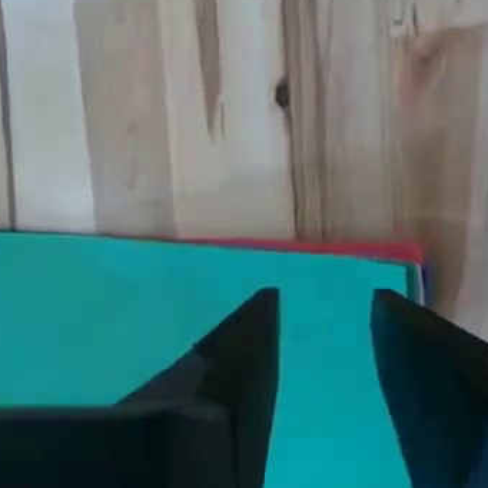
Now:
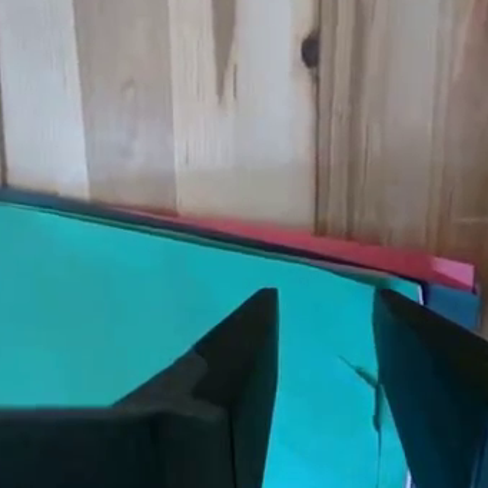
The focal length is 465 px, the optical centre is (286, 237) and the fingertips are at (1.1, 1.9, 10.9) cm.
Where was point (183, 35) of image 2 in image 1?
[178, 88]
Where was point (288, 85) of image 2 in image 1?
[266, 120]
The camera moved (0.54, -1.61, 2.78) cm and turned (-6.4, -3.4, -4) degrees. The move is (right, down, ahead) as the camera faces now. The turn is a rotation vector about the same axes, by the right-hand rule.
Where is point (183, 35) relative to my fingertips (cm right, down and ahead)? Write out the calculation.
Match in image 1: (178, 88)
Lens distortion: small
With the camera's turn undone = (178, 88) rotated by (6.4, 3.4, 4) degrees = (215, 24)
Shift in x = 215 - 183 = 32 px
Pixels from centre = 215 - 286 = -71 px
Depth = (focal length * move right - pixels from centre * move ahead) / shift = (465 * 0.54 - (-71) * 2.78) / 32 = (251.1 - (-197.38)) / 32 = 448.48 / 32 = 14.0 cm
Right of the camera = (x - centre x) * depth / focal length = (183 - 286) * 14.0 / 465 = -3.1 cm
Down from the camera = (y - centre y) * depth / focal length = (35 - 237) * 14.0 / 465 = -6.1 cm
From the fingertips = (right, down, depth) - fingertips = (-3.1, -6.1, 14.0) - (1.1, 1.9, 10.9) = (-4.2, -8.0, 3.1) cm
Between the fingers? no
